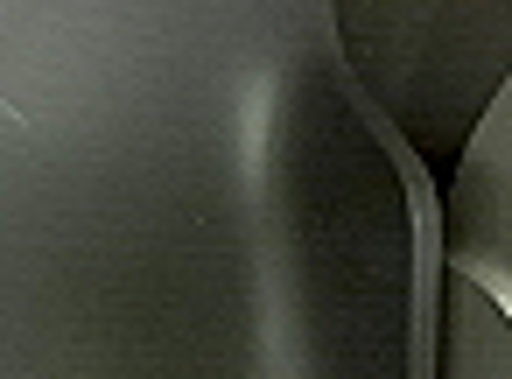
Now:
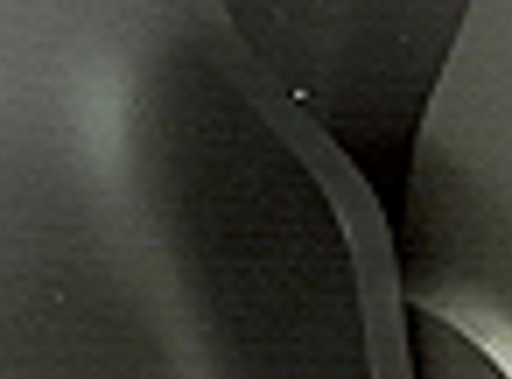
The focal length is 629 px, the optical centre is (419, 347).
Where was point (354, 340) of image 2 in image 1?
[404, 281]
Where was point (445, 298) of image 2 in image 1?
[470, 262]
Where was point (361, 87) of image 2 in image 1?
[418, 116]
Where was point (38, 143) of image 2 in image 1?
[210, 119]
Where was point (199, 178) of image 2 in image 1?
[312, 159]
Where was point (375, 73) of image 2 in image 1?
[429, 107]
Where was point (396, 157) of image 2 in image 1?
[436, 172]
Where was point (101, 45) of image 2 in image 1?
[259, 60]
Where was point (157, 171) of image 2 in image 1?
[283, 150]
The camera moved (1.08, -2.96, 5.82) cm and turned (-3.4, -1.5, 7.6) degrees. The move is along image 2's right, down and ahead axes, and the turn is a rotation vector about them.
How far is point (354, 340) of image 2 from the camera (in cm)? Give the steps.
Same point in image 1: (404, 281)
Lens distortion: small
With the camera's turn undone = (404, 281) rotated by (3.4, 1.5, -7.6) degrees = (409, 245)
Shift in y = 245 - 340 = -95 px
Pixels from centre = 245 - 347 = -102 px
Depth = (focal length · move down - pixels from centre · move ahead) / shift = (629 · (-2.96) - (-102) · 5.82) / (-95) = (-1861.84 - (-593.64)) / (-95) = -1268.2 / (-95) = 13.3 cm
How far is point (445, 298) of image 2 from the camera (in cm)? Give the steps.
Same point in image 1: (470, 262)
Lens distortion: small
With the camera's turn undone = (470, 262) rotated by (3.4, 1.5, -7.6) degrees = (473, 216)
Shift in y = 216 - 298 = -82 px
Pixels from centre = 216 - 347 = -131 px
Depth = (focal length · move down - pixels from centre · move ahead) / shift = (629 · (-2.96) - (-131) · 5.82) / (-82) = (-1861.84 - (-762.42)) / (-82) = -1099.42 / (-82) = 13.4 cm
